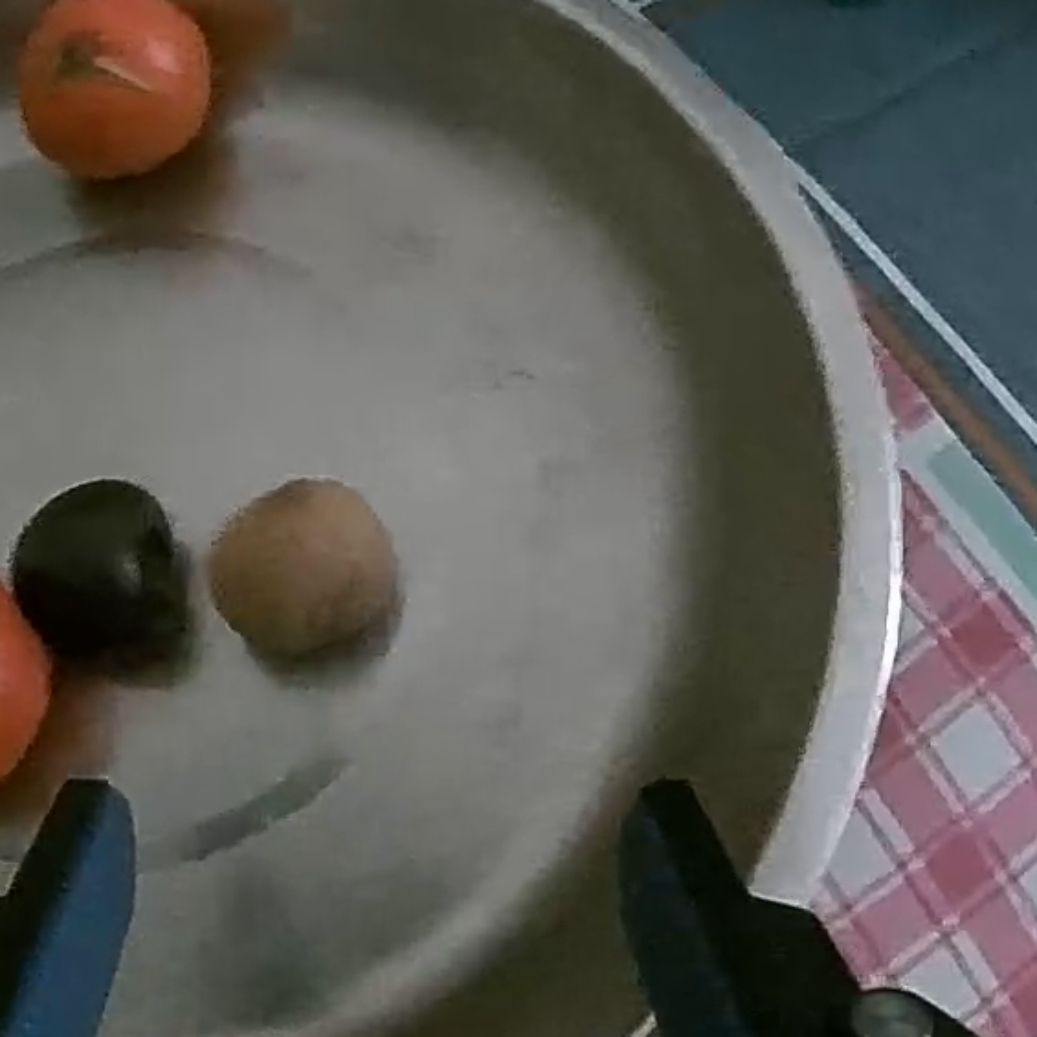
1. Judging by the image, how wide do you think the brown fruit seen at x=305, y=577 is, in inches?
1.1 inches
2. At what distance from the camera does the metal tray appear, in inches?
7.7 inches
